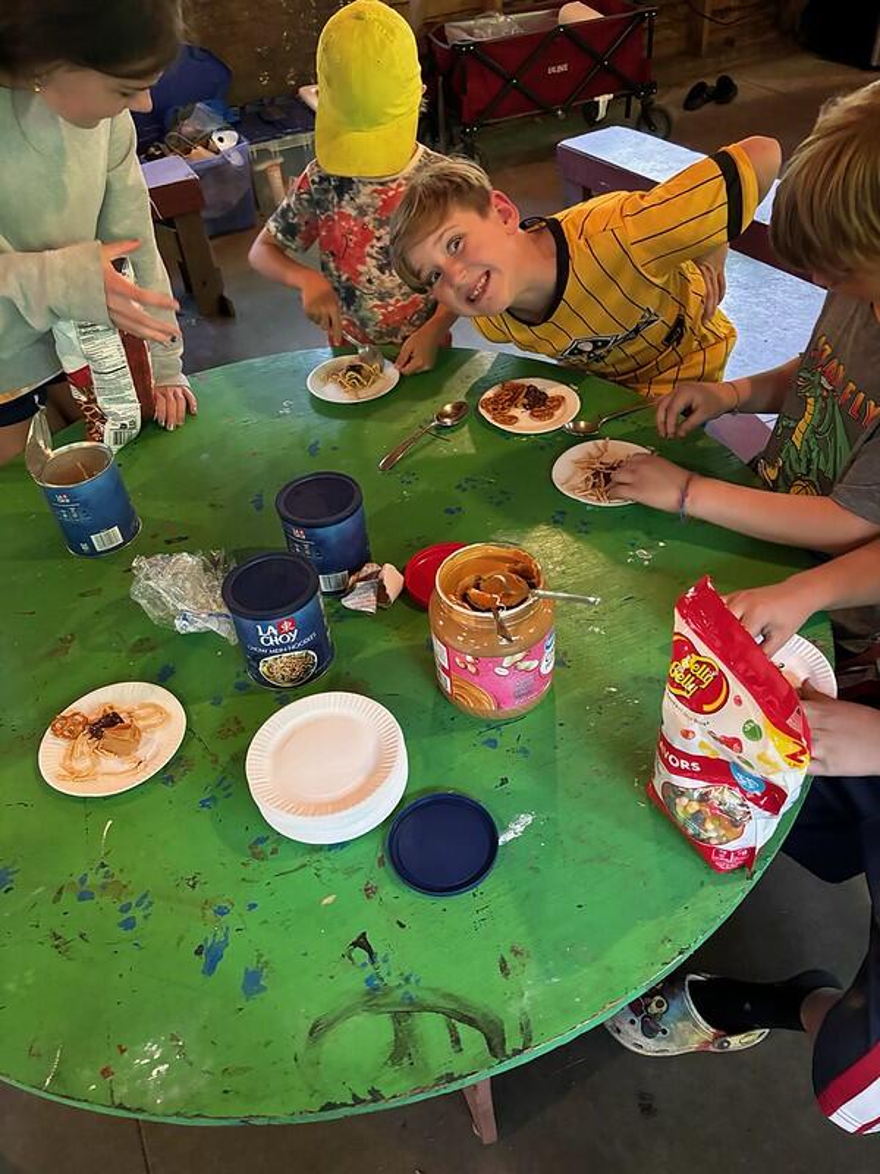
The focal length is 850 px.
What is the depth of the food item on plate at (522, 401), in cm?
143.6
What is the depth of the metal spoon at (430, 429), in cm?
142.7
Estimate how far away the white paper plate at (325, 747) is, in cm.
90.3
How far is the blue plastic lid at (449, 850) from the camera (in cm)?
84.8
